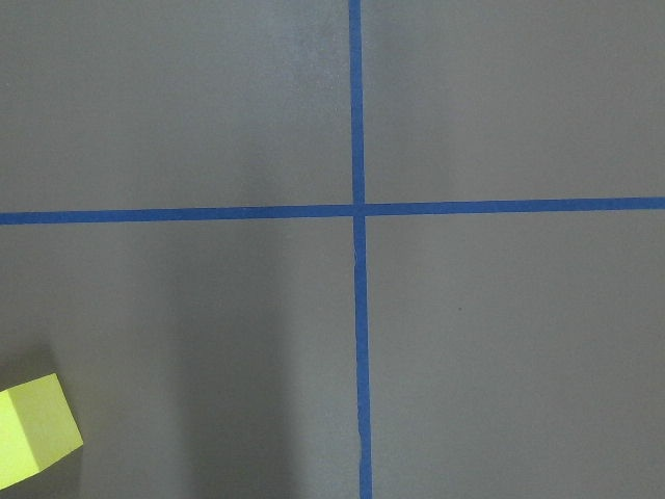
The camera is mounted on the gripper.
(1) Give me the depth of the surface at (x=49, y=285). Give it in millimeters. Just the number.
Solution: 400
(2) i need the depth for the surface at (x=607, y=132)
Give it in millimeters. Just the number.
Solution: 406
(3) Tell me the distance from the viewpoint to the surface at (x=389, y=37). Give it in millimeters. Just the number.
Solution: 412
